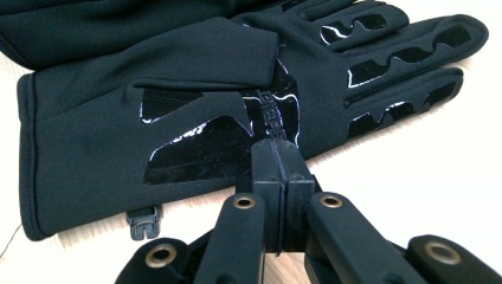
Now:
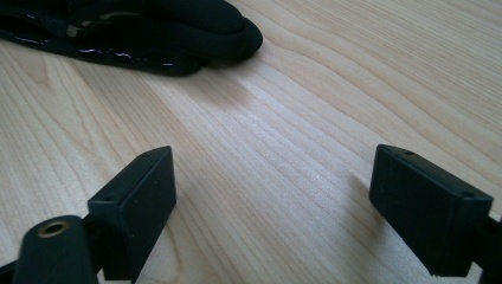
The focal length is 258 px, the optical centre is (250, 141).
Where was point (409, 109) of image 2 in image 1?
out of view
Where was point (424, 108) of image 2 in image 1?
out of view
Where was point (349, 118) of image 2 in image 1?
out of view
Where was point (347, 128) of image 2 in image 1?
out of view
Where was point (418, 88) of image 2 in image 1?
out of view
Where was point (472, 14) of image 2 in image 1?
out of view
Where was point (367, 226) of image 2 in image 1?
out of view
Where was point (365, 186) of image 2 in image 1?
out of view
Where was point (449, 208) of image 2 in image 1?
on the gripper
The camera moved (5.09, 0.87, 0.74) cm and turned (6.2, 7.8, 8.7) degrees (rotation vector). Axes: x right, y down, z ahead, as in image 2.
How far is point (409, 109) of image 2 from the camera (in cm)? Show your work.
In image 1: out of view, so can't triangulate
Estimated depth ≈ 12.4 cm
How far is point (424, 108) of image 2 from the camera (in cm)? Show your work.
In image 1: out of view, so can't triangulate
Estimated depth ≈ 12.4 cm
